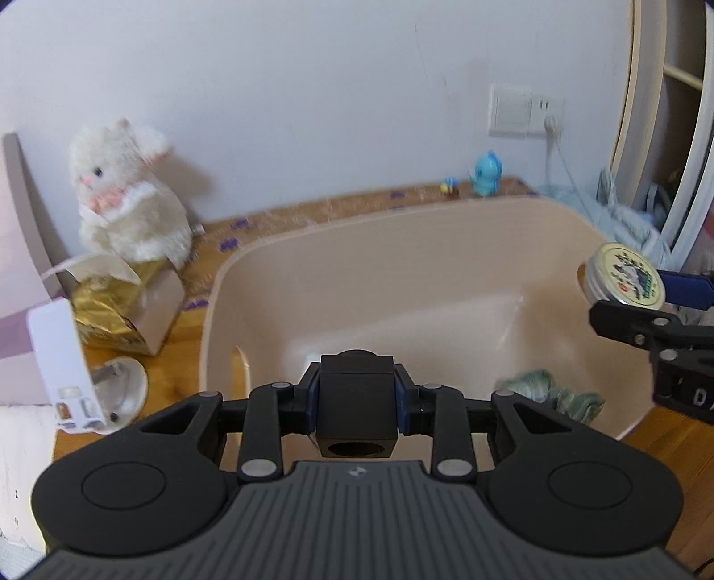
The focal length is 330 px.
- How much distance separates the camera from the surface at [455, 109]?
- ~457 mm
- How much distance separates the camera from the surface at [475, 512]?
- ~46 mm
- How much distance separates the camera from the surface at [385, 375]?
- ~130 mm
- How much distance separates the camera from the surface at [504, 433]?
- ~75 mm
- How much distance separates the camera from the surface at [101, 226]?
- ~313 mm
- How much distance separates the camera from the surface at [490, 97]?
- ~450 mm
